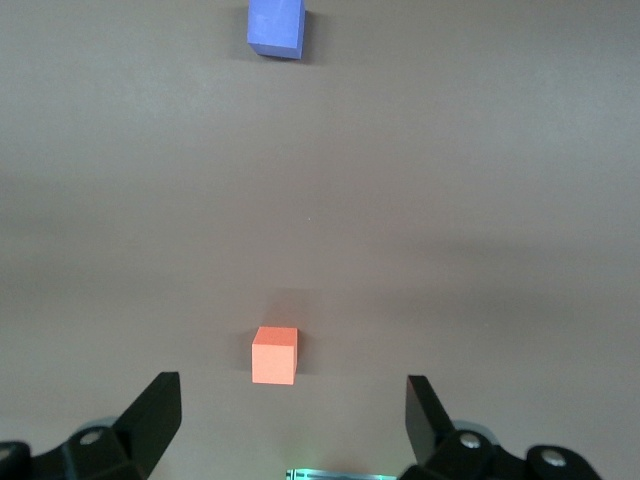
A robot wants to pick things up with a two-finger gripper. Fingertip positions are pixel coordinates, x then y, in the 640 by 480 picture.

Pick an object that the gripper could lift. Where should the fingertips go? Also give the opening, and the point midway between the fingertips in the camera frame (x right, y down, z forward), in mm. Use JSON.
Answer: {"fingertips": [[249, 352], [302, 354]], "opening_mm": 82, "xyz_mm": [-71, 172, 593]}

